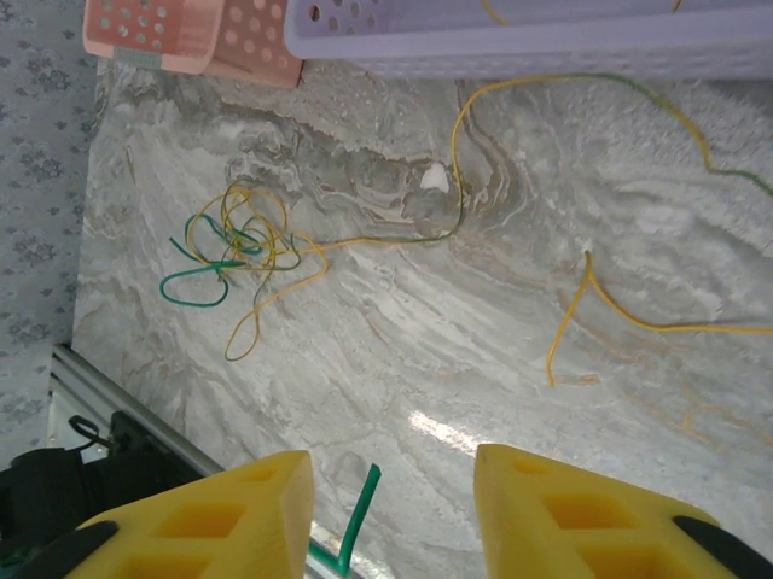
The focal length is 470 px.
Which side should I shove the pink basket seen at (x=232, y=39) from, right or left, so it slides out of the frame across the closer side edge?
right
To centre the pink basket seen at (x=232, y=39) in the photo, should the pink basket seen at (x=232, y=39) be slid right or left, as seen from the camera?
right
